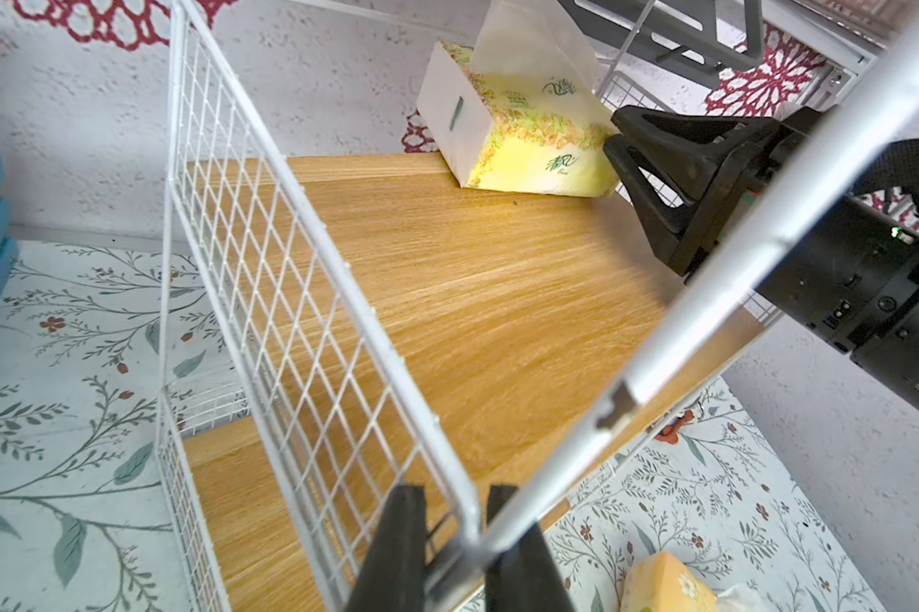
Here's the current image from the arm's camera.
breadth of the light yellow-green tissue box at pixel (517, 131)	6.2 cm
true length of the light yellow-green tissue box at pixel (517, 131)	11.8 cm
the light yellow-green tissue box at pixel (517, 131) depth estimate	24.3 cm
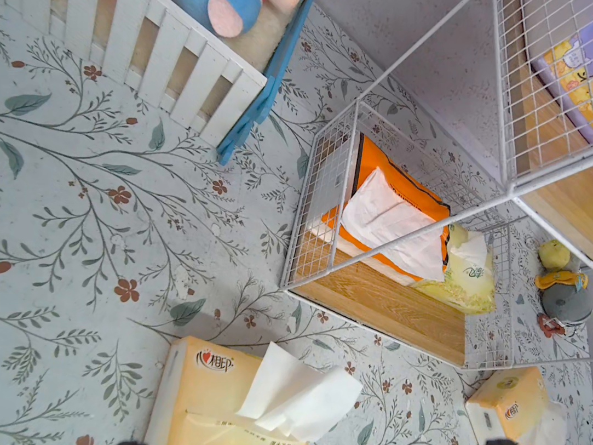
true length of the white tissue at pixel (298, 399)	7.0 cm
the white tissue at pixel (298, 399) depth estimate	26.3 cm
